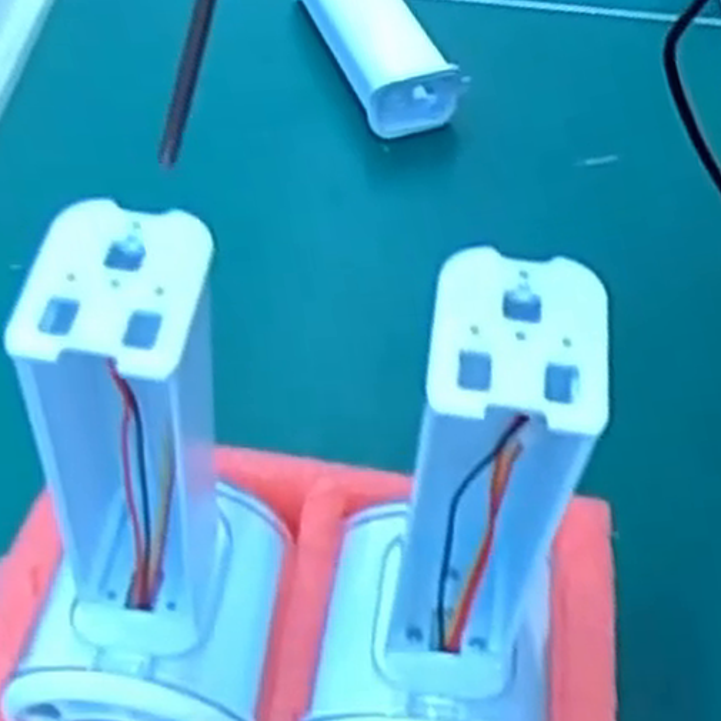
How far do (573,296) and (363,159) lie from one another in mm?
280

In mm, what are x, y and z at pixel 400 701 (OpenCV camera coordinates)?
(8, 69, 236)

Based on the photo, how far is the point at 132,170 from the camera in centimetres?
52.1

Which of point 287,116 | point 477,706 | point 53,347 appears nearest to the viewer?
point 53,347

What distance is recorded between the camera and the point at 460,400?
0.539 ft

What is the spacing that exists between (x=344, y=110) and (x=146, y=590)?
26.0 cm

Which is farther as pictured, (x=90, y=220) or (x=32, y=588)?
(x=32, y=588)

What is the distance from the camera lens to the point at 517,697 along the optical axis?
0.786ft

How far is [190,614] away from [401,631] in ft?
0.146

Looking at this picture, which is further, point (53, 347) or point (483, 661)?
point (483, 661)

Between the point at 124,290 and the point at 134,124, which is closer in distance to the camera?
the point at 124,290

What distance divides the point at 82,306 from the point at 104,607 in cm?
9.3

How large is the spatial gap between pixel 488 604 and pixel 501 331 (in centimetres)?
9.1

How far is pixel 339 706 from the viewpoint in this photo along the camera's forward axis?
24.2cm

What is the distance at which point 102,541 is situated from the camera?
239mm

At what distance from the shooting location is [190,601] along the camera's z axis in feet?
0.802

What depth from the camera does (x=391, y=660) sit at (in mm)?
240

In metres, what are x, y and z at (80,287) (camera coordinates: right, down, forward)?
(-0.043, -0.011, 0.171)

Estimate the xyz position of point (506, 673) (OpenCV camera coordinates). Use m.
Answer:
(0.030, 0.064, 0.239)

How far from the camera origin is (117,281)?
0.566ft

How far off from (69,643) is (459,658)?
0.081m

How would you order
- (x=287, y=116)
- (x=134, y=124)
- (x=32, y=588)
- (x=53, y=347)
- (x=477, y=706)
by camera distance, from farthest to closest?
(x=134, y=124), (x=287, y=116), (x=32, y=588), (x=477, y=706), (x=53, y=347)

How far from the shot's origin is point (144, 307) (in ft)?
0.560
